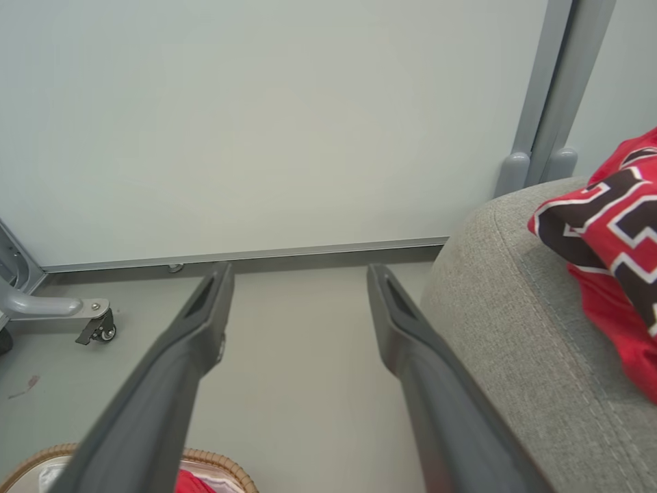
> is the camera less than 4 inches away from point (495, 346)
No.
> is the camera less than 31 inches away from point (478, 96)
Yes.
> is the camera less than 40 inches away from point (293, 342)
Yes.
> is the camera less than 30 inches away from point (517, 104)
Yes.
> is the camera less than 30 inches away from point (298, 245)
Yes.
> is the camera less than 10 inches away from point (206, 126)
No.
